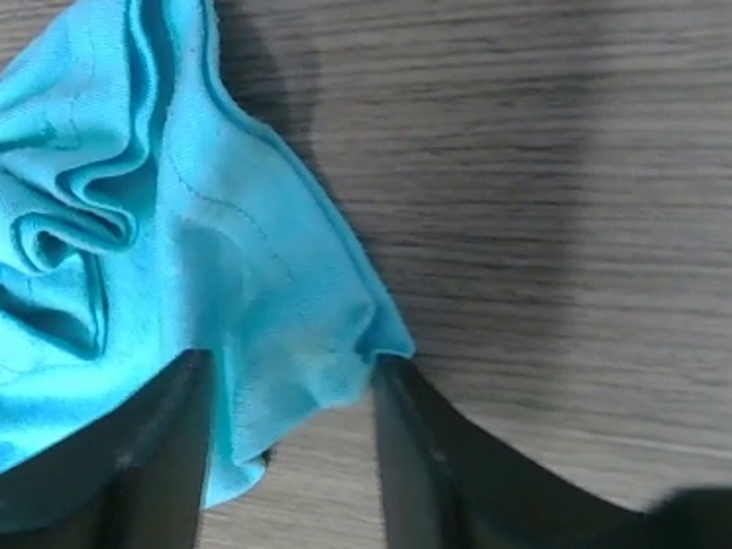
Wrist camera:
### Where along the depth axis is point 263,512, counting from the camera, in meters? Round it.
~0.18 m.

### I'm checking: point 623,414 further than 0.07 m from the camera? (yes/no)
Yes.

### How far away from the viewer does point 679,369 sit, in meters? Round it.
~0.13 m.

